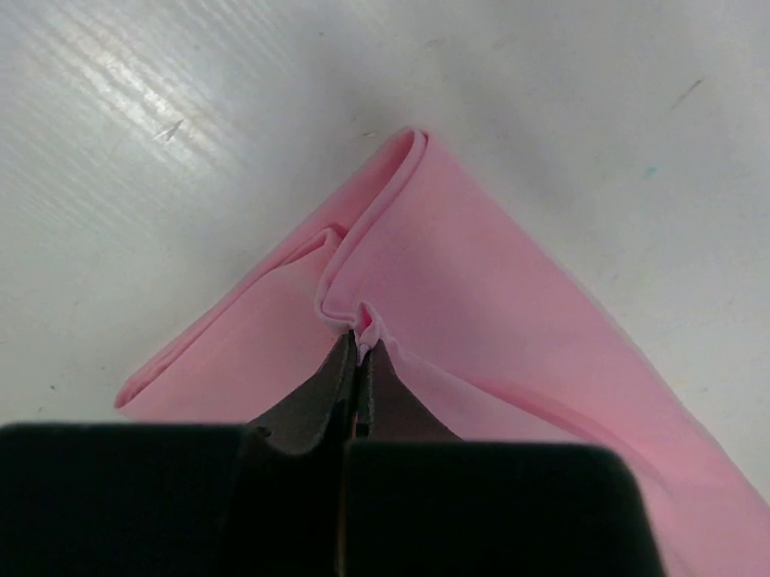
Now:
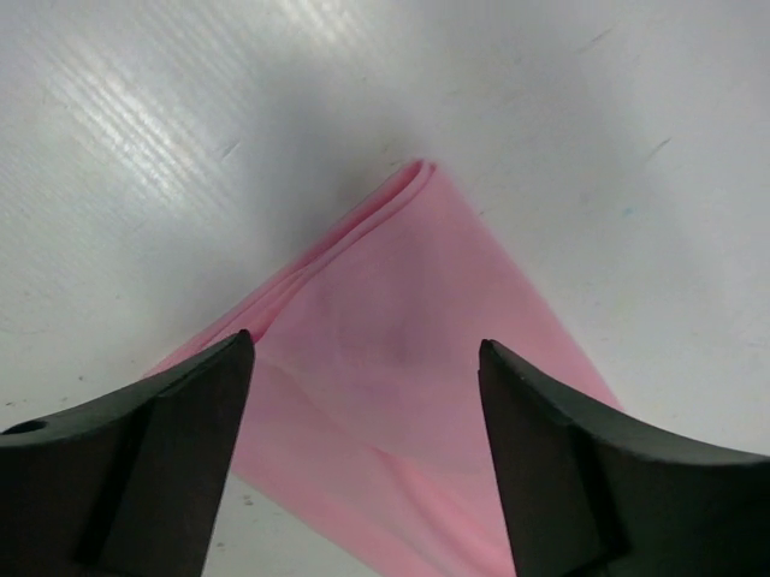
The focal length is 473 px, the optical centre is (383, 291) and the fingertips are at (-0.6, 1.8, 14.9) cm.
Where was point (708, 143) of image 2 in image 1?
[750, 80]
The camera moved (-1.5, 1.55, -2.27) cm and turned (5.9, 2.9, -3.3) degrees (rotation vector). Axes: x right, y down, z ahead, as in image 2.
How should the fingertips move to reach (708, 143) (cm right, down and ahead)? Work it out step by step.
Same point in image 1: (750, 80)
Lens distortion: small
Corrected for the turn = (750, 80) rotated by (-5.9, -2.9, 3.3) degrees = (710, 161)
Shift in y = 161 − 143 = 18 px
Pixels from centre = 161 − 291 = -130 px
Depth = (focal length × move down − pixels from centre × move ahead) / shift = (473 × 1.55 − (-130) × (-2.27)) / 18 = (733.15 − 295.1) / 18 = 438.05 / 18 = 24.3 cm
Right of the camera ≈ 17.0 cm
Down from the camera ≈ -7.7 cm
From the fingertips = (right, down, depth) − fingertips = (17.0, -7.7, 24.3) − (-0.6, 1.8, 14.9) = (17.6, -9.5, 9.4) cm
Would closing now pinch that exact spot? no
